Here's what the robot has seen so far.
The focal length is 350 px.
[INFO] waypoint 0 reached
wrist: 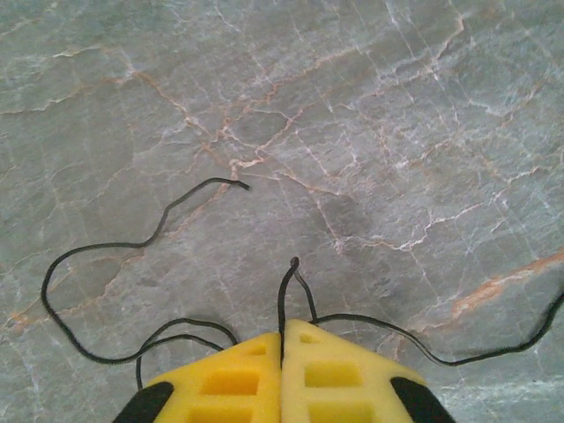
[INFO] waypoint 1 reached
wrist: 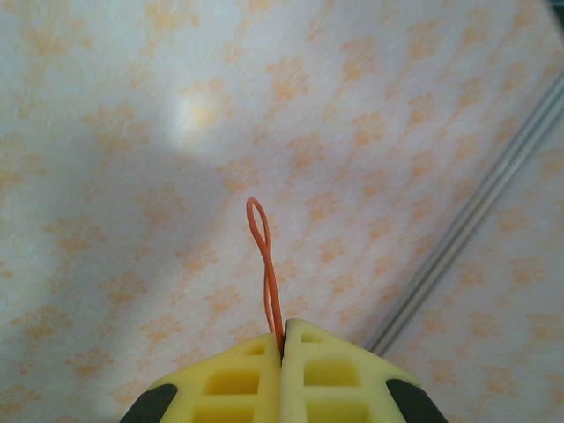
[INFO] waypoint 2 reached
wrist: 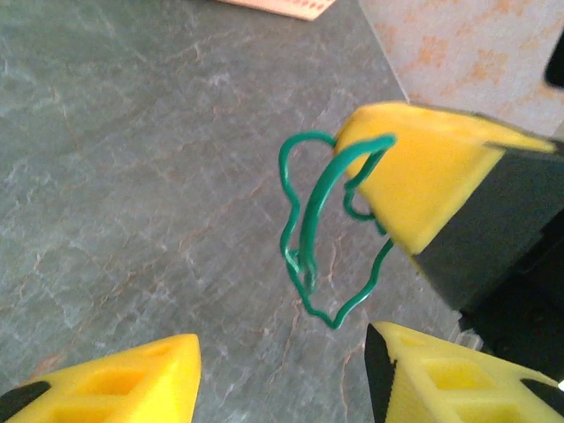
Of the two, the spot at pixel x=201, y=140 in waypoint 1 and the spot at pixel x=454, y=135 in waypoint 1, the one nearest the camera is the spot at pixel x=201, y=140 in waypoint 1.
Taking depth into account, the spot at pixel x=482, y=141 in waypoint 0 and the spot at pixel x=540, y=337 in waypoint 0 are 75 millimetres apart.
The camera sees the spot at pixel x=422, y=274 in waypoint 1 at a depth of 702 millimetres.
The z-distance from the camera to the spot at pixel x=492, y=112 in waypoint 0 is 130 millimetres.
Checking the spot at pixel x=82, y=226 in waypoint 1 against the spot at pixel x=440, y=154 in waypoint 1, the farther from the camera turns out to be the spot at pixel x=440, y=154 in waypoint 1.
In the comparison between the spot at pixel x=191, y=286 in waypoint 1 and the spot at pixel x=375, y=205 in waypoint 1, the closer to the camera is the spot at pixel x=191, y=286 in waypoint 1.
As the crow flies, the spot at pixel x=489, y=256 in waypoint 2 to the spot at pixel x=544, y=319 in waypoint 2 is 29 millimetres.
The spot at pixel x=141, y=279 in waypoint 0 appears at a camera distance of 150 millimetres.
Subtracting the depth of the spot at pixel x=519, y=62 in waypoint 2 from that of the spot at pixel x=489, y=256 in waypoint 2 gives -417 millimetres.
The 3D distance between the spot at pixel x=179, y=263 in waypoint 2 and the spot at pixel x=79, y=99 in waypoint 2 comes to 115 millimetres.
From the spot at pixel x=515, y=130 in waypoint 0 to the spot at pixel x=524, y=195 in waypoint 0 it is 24 millimetres.
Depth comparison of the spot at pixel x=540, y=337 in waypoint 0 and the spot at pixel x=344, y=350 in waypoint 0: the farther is the spot at pixel x=540, y=337 in waypoint 0.
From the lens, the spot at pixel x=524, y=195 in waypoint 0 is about 127 millimetres away.
